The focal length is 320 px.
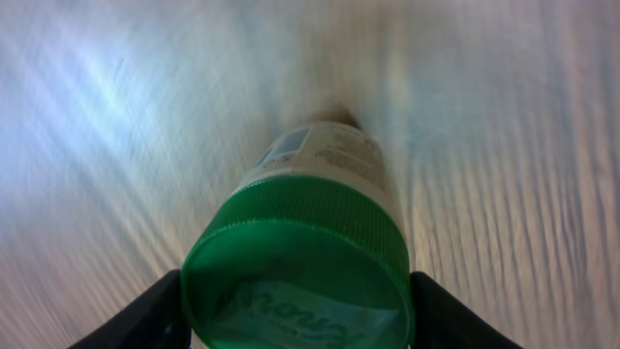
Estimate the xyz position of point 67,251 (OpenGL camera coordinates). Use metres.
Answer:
(-0.174, -0.057, -0.225)

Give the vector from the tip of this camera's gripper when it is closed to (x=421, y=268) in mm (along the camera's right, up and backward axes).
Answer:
(76, -28, -113)

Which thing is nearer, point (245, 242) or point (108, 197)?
point (245, 242)

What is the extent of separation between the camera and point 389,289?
7.3cm

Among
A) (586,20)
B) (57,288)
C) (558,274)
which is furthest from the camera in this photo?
(57,288)

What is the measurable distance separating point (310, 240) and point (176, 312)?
0.04 meters

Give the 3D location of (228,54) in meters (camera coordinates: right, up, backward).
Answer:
(-0.043, 0.064, -0.170)

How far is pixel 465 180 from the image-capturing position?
18.5 centimetres

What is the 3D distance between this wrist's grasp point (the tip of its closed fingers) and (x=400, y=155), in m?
0.11

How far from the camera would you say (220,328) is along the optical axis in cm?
8.1

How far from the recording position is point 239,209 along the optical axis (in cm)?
7.5

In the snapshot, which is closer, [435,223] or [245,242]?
[245,242]

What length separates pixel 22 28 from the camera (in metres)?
0.17

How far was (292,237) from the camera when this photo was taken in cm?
7.0

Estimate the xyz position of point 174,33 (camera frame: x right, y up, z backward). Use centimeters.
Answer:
(-7.1, 7.5, -16.9)

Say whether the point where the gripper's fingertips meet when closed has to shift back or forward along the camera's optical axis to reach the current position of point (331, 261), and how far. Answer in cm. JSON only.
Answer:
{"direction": "back", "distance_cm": 2.3}

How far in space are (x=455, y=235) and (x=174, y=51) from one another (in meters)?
0.20

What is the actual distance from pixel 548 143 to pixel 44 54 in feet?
0.95

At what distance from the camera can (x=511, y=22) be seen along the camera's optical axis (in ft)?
0.51

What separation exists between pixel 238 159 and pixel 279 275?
0.411 ft

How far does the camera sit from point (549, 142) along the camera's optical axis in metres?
0.17

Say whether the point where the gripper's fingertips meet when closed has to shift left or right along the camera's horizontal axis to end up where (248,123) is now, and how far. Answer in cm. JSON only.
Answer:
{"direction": "left", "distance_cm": 3.4}

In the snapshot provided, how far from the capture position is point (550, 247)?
196 millimetres

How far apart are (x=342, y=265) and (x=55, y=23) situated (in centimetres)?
20.5

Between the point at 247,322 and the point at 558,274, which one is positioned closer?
the point at 247,322

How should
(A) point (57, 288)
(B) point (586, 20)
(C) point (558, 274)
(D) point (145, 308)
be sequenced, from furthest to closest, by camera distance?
(A) point (57, 288) → (C) point (558, 274) → (B) point (586, 20) → (D) point (145, 308)

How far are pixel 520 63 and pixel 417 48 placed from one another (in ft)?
0.18
